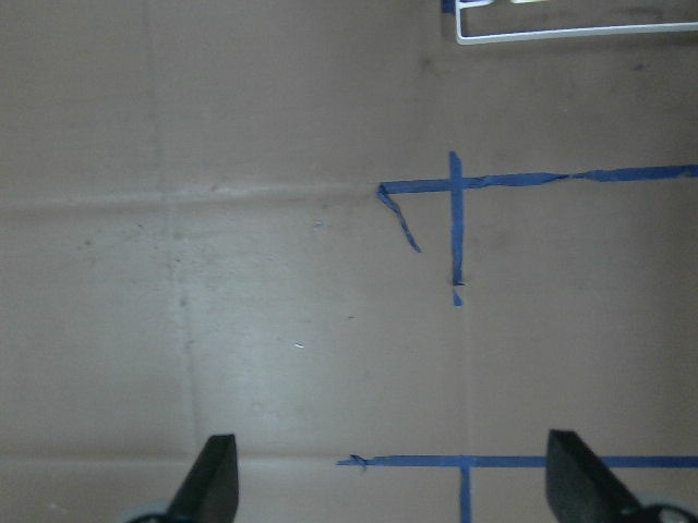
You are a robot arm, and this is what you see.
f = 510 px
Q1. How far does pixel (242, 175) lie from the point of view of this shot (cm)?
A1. 43.7 centimeters

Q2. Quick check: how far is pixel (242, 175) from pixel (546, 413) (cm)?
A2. 33.1 centimeters

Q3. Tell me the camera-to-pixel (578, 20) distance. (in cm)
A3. 39.3 centimeters

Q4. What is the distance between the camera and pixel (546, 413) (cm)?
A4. 43.4 centimeters

